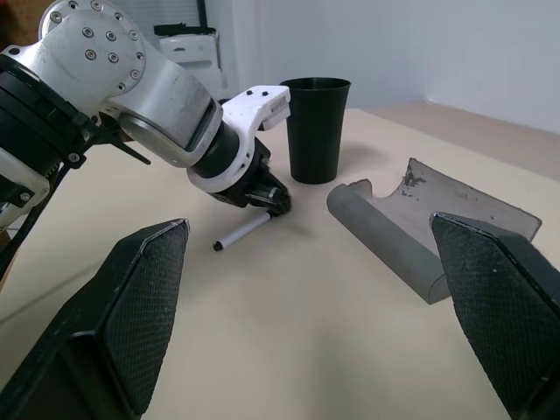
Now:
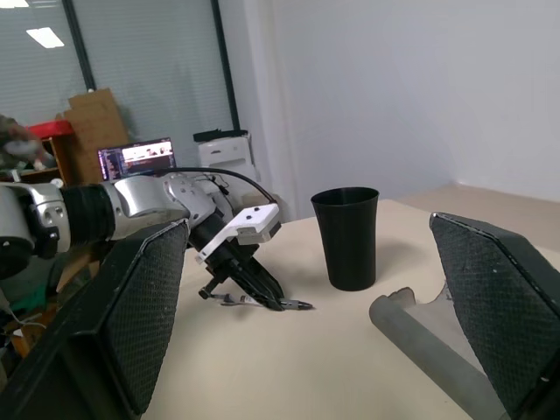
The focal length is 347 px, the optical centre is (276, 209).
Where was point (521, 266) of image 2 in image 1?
on the gripper
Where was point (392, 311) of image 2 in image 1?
[349, 197]
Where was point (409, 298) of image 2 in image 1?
[366, 190]
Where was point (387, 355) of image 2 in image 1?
[339, 236]
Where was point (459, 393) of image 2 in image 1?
[402, 265]
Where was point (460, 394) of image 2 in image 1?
[403, 266]
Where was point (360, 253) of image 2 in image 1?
[324, 145]
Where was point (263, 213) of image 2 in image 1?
moved
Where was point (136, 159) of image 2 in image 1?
hidden
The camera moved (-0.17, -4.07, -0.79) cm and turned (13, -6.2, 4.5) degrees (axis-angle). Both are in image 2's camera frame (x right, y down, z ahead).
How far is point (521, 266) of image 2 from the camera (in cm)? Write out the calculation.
Same point in image 1: it moves with the camera, so can't triangulate
Depth by eye ≈ 6.6 cm
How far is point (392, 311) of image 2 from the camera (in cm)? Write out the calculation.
Same point in image 1: (349, 197)
Lens distortion: small
With the camera's turn undone = (349, 197) rotated by (-13, 6.2, -4.5) degrees = (393, 270)
Shift in y = 270 − 311 = -41 px
Pixels from centre = 270 − 209 = 61 px
Depth = (focal length × move down − pixels from centre × move ahead) ÷ shift = (347 × (-4.07) − 61 × (-0.79)) ÷ (-41) = (-1412.29 − (-48.19)) ÷ (-41) = -1364.1 ÷ (-41) = 33.3 cm
